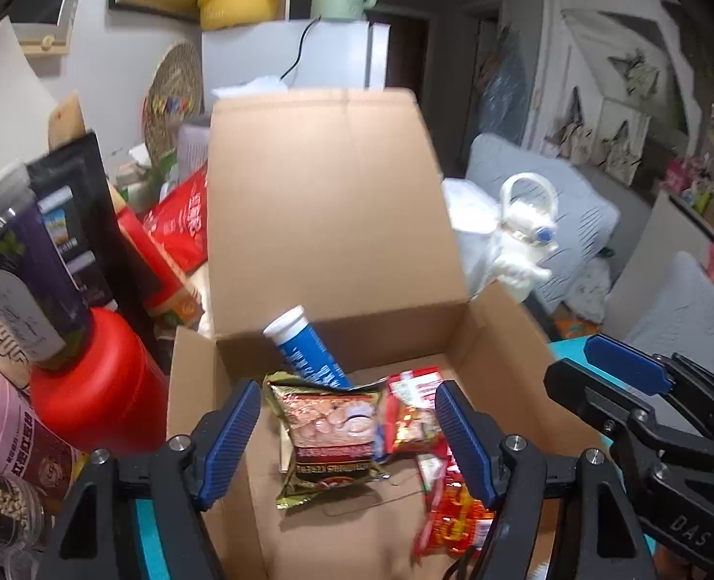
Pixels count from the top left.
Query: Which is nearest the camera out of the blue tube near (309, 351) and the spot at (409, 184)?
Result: the blue tube near (309, 351)
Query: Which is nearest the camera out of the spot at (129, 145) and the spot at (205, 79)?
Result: the spot at (129, 145)
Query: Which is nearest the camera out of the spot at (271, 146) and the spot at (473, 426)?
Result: the spot at (473, 426)
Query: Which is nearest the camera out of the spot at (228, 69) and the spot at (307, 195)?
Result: the spot at (307, 195)
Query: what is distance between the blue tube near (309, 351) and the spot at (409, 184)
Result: about 7.2 inches
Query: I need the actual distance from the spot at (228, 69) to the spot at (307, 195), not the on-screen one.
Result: about 26.6 inches
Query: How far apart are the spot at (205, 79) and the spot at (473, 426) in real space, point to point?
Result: about 36.0 inches
